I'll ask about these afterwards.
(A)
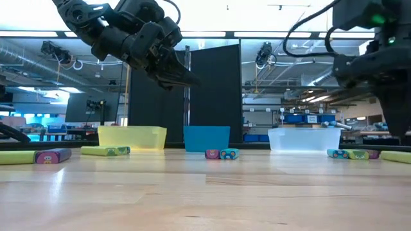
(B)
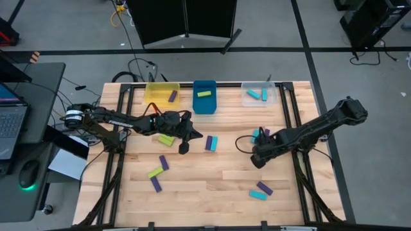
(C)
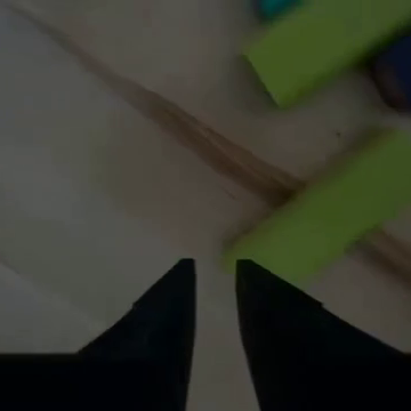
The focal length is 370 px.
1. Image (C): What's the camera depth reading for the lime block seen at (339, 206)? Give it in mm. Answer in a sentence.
The camera is 133 mm from the lime block seen at (339, 206).
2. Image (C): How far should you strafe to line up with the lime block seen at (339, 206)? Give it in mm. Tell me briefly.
For the lime block seen at (339, 206): 46 mm right.
